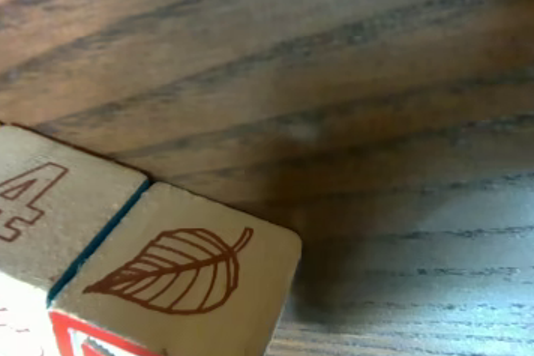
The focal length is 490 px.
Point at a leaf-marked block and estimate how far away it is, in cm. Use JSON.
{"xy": [164, 313], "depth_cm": 7.1}
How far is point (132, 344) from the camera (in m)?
0.067
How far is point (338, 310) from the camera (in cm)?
9.6
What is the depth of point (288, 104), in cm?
7.0
